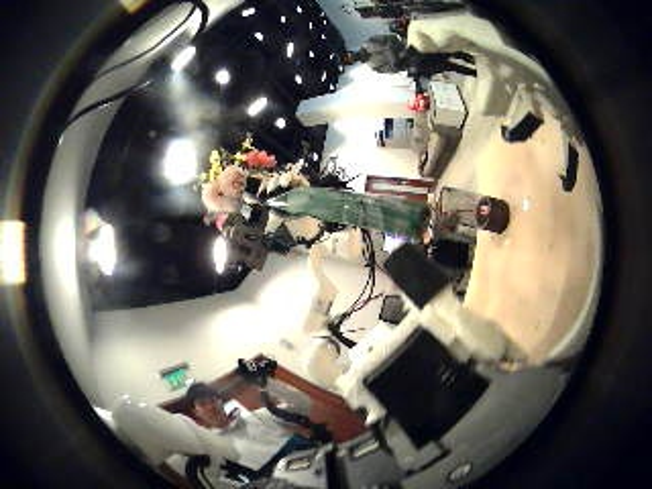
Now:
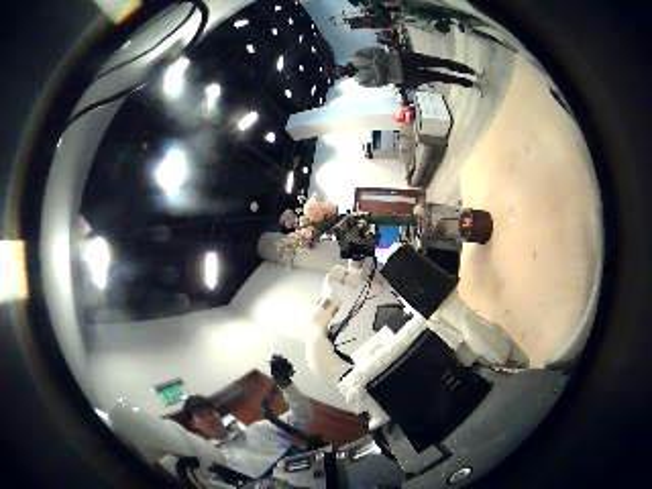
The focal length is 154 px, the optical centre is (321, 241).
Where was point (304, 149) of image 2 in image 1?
[314, 136]
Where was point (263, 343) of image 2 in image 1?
[271, 328]
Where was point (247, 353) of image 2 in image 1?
[253, 338]
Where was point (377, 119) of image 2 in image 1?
[391, 106]
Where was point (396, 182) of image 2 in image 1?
[408, 171]
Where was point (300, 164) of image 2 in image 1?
[310, 151]
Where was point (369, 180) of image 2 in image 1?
[381, 168]
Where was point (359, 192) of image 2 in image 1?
[370, 181]
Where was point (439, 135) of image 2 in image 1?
[453, 125]
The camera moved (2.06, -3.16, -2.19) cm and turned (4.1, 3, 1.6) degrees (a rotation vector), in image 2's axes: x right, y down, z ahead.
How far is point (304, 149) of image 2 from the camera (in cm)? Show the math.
Match in image 1: (314, 136)
Lens distortion: too large to triangulate
Depth ≈ 515.1 cm
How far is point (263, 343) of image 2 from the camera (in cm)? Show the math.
Match in image 1: (271, 328)
Lens distortion: too large to triangulate
Depth ≈ 182.0 cm
